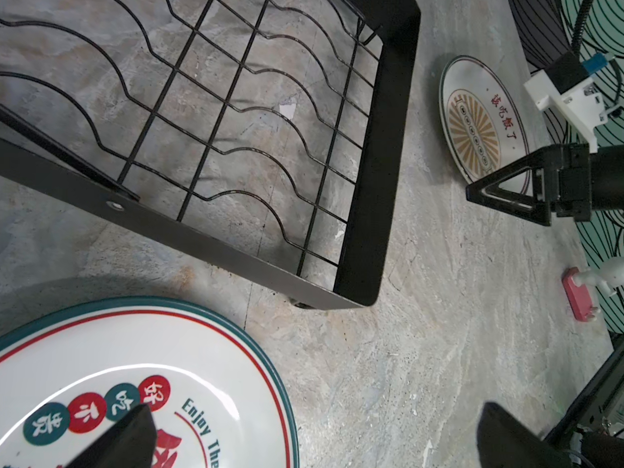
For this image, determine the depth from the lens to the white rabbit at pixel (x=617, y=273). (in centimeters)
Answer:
Estimated at 46.6 cm.
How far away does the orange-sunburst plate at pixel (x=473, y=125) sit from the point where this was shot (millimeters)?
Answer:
Its depth is about 464 mm.
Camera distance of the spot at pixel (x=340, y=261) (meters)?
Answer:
Estimated at 0.261 m.
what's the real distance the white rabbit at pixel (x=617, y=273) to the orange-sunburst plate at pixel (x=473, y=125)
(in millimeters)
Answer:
Close to 280 mm.
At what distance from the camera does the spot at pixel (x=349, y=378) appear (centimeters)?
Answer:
The camera is 28.1 cm from the spot at pixel (x=349, y=378).
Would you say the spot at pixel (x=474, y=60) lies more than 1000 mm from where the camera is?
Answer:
no
